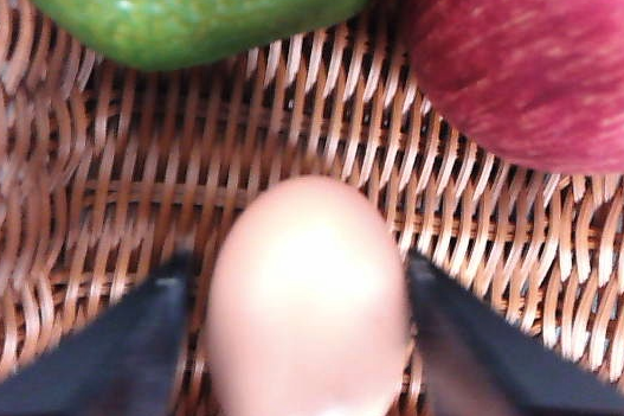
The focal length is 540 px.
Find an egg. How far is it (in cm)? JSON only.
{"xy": [307, 337], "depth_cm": 10.0}
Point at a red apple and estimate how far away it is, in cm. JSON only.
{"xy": [533, 24], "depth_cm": 8.1}
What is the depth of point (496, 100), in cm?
9.3
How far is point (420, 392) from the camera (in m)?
0.150
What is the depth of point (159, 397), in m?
0.098
